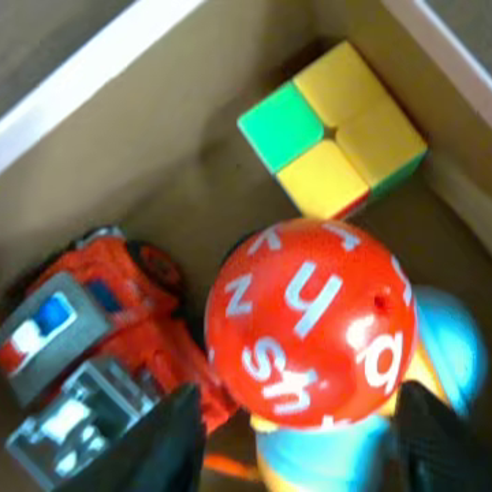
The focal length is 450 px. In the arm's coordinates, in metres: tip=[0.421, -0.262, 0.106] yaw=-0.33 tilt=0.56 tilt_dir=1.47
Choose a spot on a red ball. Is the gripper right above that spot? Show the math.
Red ball: at (312, 320)
Spot straight below the gripper: (308, 387)
Gap right in the picture ~ 0.000 m
Gap up in the picture ~ 0.017 m
Picture right, in the arm's axes = (cos(yaw), sin(yaw)) = (cos(-0.33), sin(-0.33)) = (0.946, -0.324)
Picture up, in the arm's axes = (-sin(yaw), cos(yaw)) = (0.324, 0.946)
Move = gap right * picture right + gap up * picture up = 0.000 * (0.946, -0.324) + 0.017 * (0.324, 0.946) = (0.006, 0.016) m
New position = tip + move = (0.421, -0.262) + (0.006, 0.016) = (0.427, -0.246) m
Distance to move = sqrt(0.006**2 + 0.016**2) = 0.017 m
Lined up (within 0.02 m)? 0.017 < 0.02, so yes
